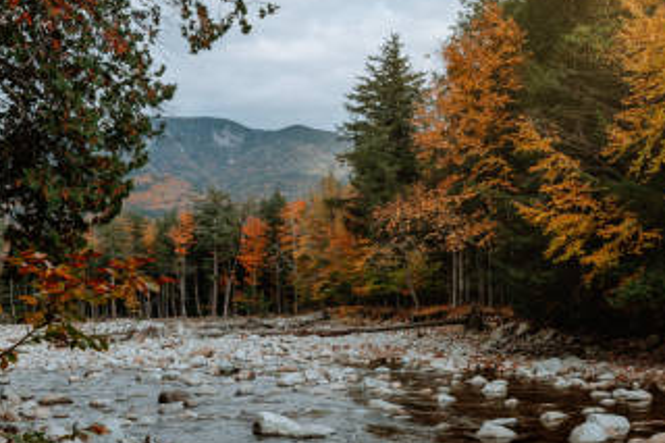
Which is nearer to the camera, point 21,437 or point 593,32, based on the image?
point 21,437

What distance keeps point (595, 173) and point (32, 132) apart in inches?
512

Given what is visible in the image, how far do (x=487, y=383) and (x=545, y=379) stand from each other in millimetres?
1735

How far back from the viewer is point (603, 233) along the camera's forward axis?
14.9 m

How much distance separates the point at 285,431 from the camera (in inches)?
382

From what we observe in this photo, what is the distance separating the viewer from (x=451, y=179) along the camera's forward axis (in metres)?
21.0

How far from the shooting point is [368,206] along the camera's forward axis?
1338 inches

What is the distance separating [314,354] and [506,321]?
7.19 meters

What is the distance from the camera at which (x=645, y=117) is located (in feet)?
45.0

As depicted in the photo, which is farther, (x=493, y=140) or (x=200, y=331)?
(x=200, y=331)

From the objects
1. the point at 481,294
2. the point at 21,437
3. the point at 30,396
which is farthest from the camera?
the point at 481,294

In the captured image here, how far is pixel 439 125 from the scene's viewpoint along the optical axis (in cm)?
2121

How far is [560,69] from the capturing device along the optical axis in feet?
58.5

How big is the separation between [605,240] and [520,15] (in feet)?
32.9

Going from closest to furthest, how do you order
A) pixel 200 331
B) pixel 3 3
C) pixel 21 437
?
pixel 21 437
pixel 3 3
pixel 200 331

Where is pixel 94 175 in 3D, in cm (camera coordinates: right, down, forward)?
(-303, -58, 867)

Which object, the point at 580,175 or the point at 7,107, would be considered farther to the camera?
the point at 580,175

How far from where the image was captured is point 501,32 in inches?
811

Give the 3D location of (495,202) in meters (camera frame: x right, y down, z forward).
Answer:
(5.16, -0.58, 20.12)

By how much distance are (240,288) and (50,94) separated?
5646 cm

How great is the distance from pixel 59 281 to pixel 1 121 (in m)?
7.04

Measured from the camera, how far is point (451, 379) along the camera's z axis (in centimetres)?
1548

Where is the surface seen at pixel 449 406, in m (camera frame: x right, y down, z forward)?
(2.17, 3.39, 11.76)
